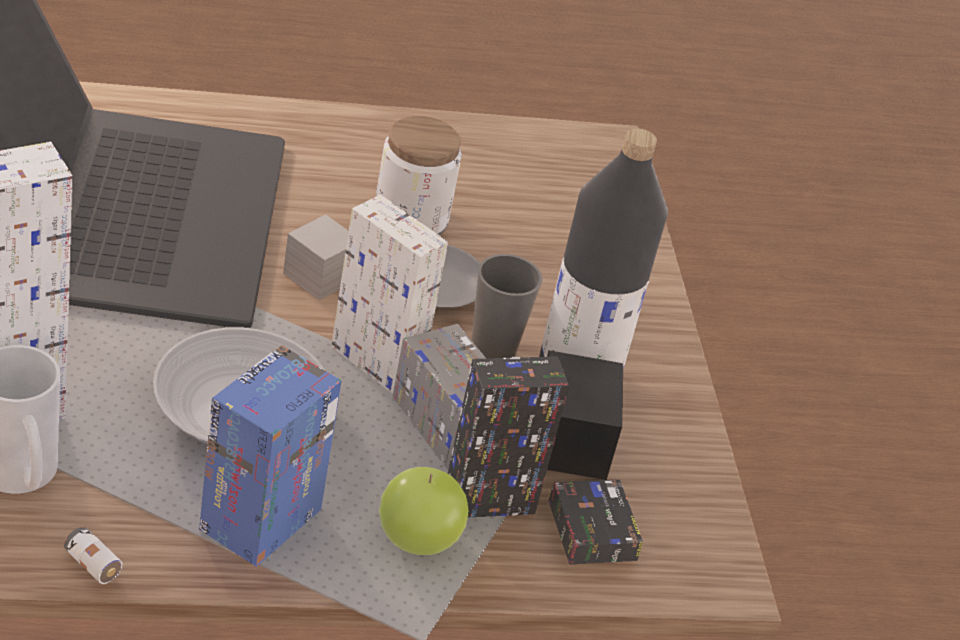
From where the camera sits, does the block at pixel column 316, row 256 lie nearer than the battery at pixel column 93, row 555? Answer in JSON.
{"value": false}

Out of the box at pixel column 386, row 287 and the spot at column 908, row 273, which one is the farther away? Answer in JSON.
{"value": "spot at column 908, row 273"}

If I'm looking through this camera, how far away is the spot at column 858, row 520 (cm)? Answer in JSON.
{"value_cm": 307}

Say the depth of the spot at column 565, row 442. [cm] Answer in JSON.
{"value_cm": 180}

